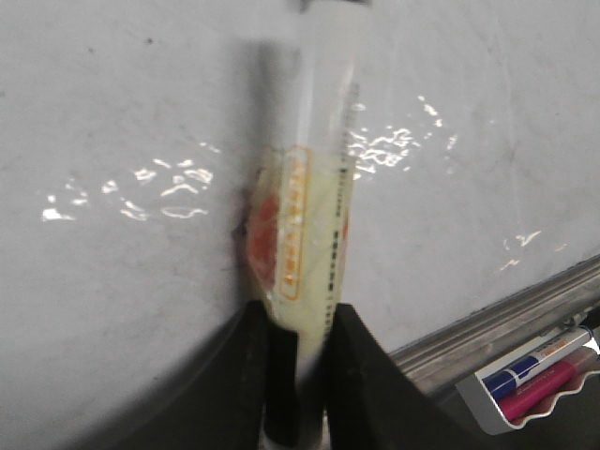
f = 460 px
Seen from the camera, the white tray at (483,405) lies at a depth of 16.2 centimetres.
Ranking point (157,397) and point (525,75) by depth, the farther comes out as point (525,75).
The range from the camera to point (222,80) is 10.6 centimetres.
Relative to the camera, point (157,94) sits at a depth of 9.8 centimetres.
In camera coordinates, point (562,102) has a depth of 18.2 centimetres.
Point (259,24) lies at roughly 10.9 centimetres from the camera.
